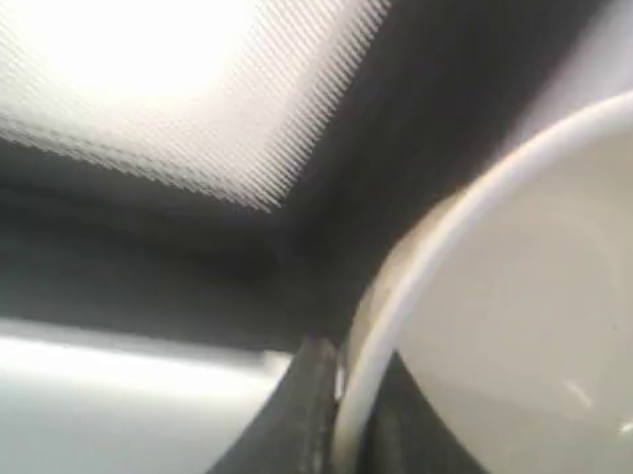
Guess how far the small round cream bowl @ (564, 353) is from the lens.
I'd say 15.7 cm.
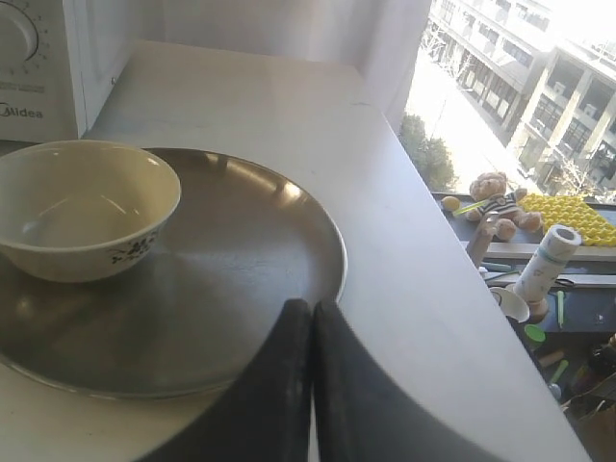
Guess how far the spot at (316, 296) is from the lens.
I'd say 31.5 cm.
